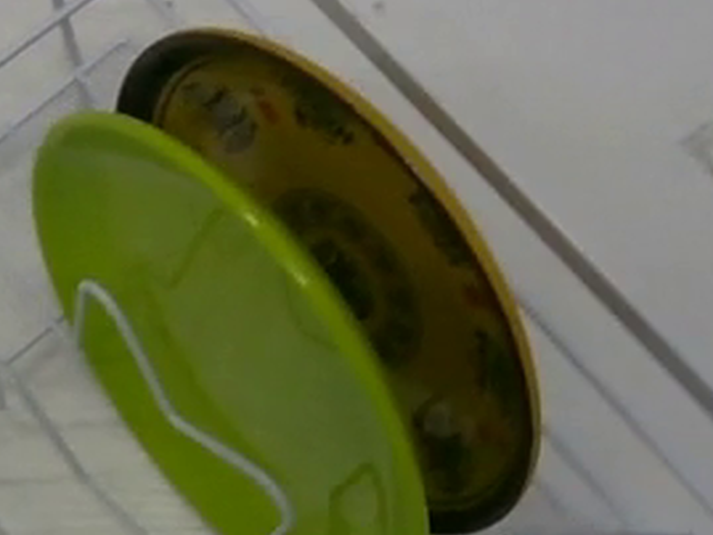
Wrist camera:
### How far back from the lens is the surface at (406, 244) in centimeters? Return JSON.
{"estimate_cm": 25.3}

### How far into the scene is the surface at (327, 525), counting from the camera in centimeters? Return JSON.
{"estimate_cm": 24.9}

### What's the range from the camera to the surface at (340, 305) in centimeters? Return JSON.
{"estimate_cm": 20.1}

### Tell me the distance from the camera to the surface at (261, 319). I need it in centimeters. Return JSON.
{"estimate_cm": 21.9}

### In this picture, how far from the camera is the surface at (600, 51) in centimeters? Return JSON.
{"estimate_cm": 39.6}

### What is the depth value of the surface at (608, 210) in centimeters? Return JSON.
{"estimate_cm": 37.9}

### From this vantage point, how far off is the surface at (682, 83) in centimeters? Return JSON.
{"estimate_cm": 39.6}

